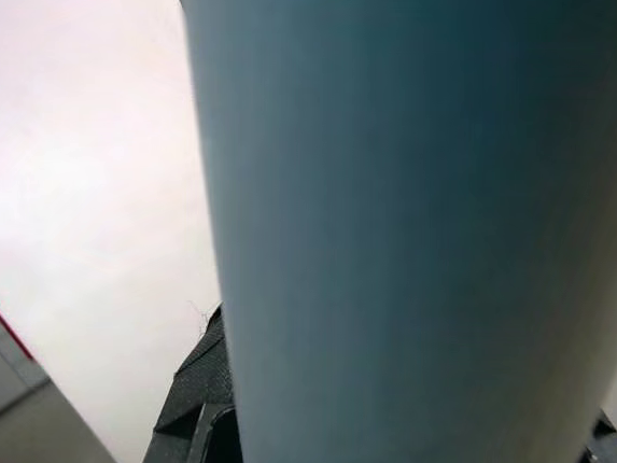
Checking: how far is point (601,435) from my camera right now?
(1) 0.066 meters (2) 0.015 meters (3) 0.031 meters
(1)
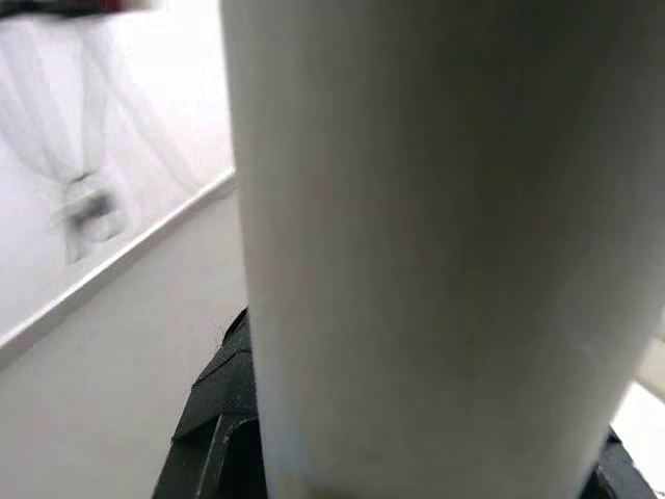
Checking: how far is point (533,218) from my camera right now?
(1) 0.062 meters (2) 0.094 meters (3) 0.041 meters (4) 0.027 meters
(3)
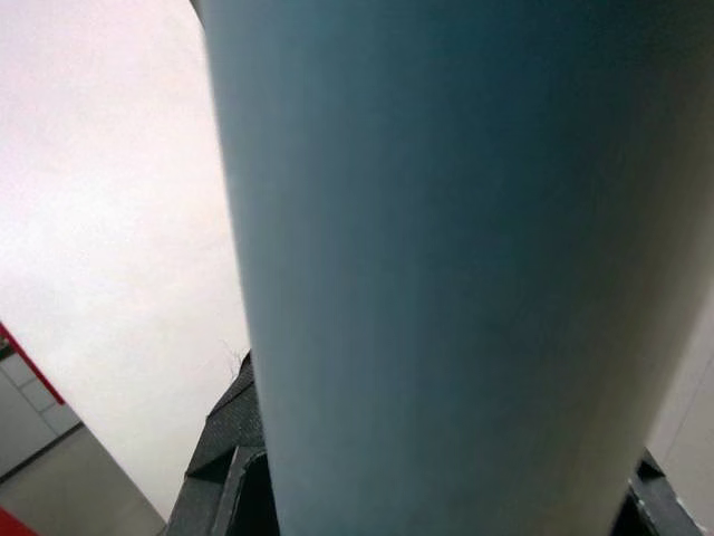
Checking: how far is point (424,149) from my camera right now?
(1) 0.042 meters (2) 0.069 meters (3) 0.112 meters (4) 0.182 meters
(1)
